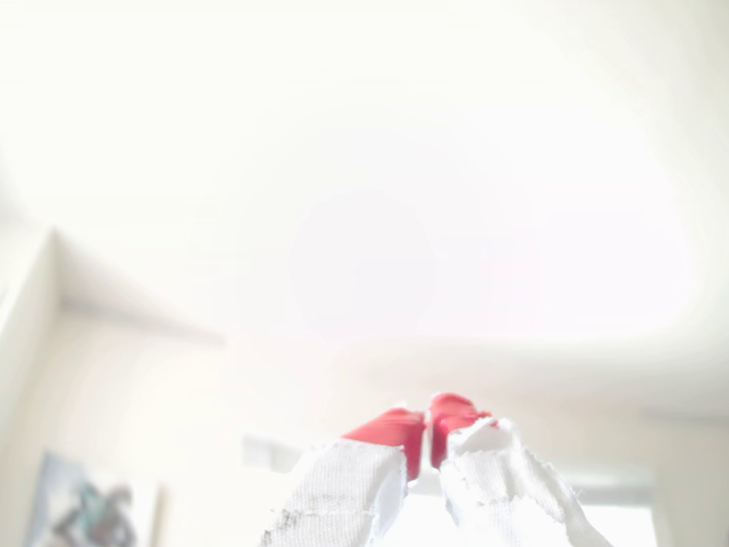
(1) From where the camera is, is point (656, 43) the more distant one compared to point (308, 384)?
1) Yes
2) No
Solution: 2) No
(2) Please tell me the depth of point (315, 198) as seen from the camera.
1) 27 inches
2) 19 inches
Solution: 1) 27 inches
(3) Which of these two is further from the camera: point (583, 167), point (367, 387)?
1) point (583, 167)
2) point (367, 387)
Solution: 2) point (367, 387)
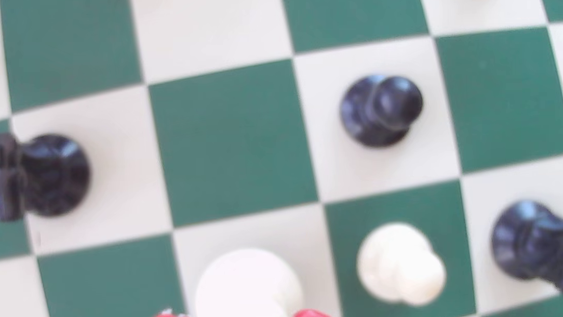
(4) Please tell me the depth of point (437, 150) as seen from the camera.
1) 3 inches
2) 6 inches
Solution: 2) 6 inches
